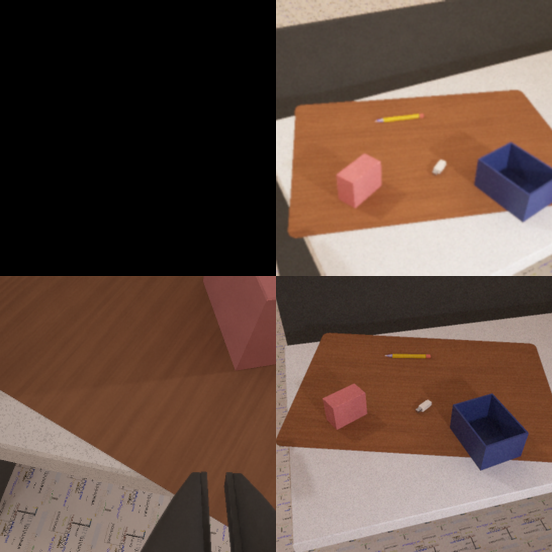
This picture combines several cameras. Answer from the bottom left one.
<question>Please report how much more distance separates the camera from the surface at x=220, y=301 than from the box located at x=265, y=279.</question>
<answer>5.4 centimetres</answer>
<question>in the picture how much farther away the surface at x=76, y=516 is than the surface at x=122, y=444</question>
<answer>87.2 centimetres</answer>
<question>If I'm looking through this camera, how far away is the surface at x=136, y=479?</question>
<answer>18.8 centimetres</answer>
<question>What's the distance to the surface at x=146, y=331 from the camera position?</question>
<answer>22.4 centimetres</answer>
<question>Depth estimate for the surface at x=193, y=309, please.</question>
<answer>23.2 centimetres</answer>
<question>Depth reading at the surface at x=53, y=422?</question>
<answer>19.7 centimetres</answer>
